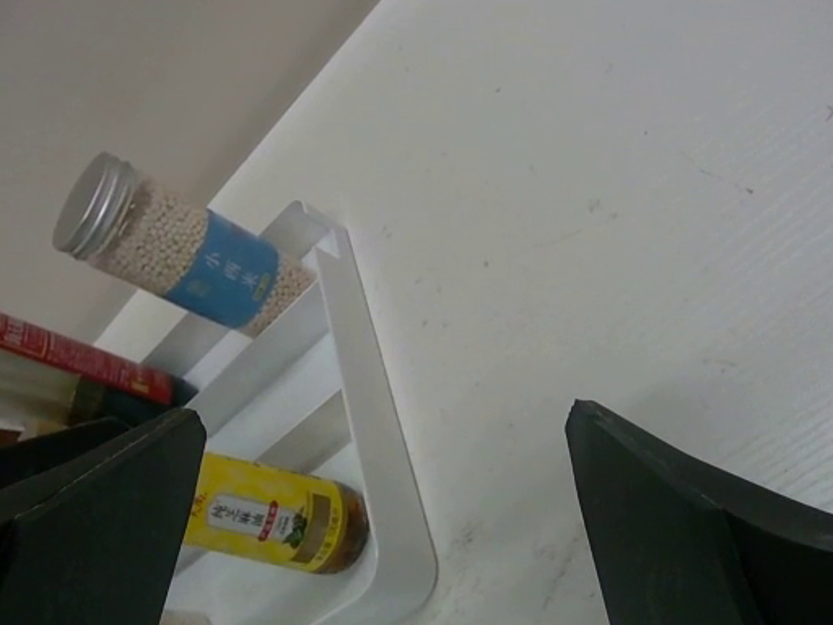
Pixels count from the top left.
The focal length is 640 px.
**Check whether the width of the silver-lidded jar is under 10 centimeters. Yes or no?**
yes

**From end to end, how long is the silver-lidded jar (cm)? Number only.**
13.0

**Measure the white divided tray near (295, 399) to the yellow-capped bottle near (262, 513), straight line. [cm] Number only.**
12.5

